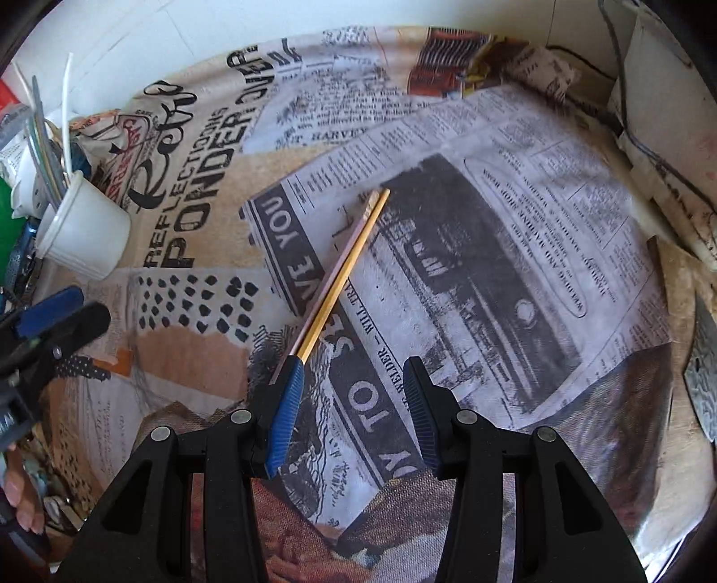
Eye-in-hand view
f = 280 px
<question>Give me the depth of point (433, 403). [inches] Leave out the unit.</question>
<answer>3.3</answer>
<question>How far apart, point to point, are point (260, 102) and point (191, 158) (inches)? Leave out the unit.</question>
<answer>3.8</answer>
<question>Who's farther from the camera here, point (460, 88) or point (438, 445)?</question>
<answer>point (460, 88)</answer>
<question>Let me know whether point (325, 317) is farther from the camera than 14 in.</question>
<answer>No.</answer>
<question>Which of these is closer to the viewer: point (260, 102) or point (161, 293)?</question>
<answer>point (161, 293)</answer>
<question>Compute the depth of point (191, 158) in camera coordinates. [inches] Leave out the unit.</question>
<answer>9.0</answer>
<question>Based on this photo, what's the distance between point (325, 317) and point (460, 88) (inches)? Leave out the unit.</question>
<answer>9.9</answer>
